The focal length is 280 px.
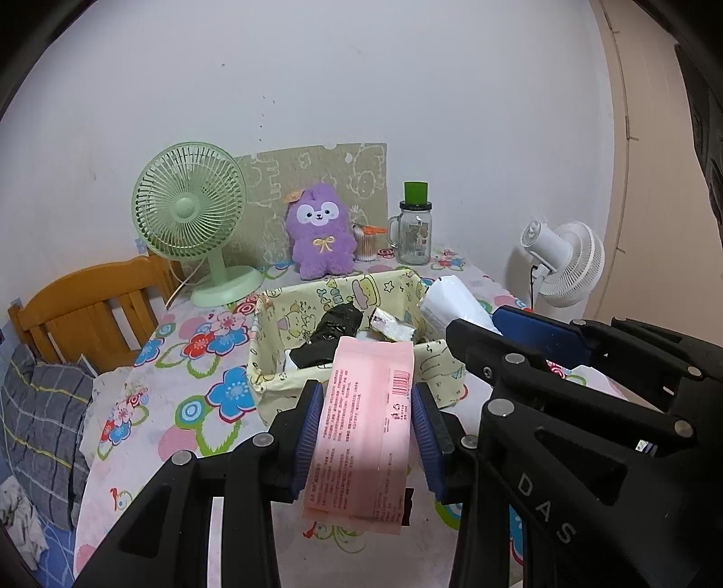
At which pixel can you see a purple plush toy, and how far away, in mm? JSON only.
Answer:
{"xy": [320, 235], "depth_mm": 553}

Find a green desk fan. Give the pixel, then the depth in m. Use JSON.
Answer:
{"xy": [190, 212], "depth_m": 0.365}

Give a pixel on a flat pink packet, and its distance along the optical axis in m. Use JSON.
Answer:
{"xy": [361, 420], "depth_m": 0.110}

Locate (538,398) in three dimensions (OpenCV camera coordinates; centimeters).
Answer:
(4.9, 2.3, 6.4)

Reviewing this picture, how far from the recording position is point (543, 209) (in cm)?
78.8

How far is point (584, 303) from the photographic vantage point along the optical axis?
105.5 cm

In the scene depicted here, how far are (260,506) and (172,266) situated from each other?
70.8 centimetres

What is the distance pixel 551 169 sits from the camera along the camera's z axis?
2.339ft

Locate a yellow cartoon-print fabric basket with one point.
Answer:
(271, 326)

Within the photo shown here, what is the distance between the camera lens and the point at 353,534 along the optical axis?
17.4 cm

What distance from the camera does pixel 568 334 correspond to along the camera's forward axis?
0.095m

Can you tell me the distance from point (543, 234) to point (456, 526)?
2.461 feet

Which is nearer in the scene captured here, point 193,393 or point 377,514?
point 377,514

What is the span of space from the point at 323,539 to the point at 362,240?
0.575 metres

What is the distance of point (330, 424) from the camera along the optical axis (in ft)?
0.358

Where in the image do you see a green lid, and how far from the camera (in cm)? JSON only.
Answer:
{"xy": [415, 193], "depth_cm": 54.3}

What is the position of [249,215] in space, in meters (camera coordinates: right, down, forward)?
(-0.279, -0.245, 0.602)

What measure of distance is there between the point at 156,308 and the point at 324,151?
24.46 inches

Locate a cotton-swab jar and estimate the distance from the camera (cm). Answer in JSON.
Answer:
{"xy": [366, 241], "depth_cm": 62.5}

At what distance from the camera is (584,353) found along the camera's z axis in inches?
3.51

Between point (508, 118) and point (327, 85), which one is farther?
point (508, 118)

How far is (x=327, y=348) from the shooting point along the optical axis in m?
0.236

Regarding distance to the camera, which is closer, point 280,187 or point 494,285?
point 494,285
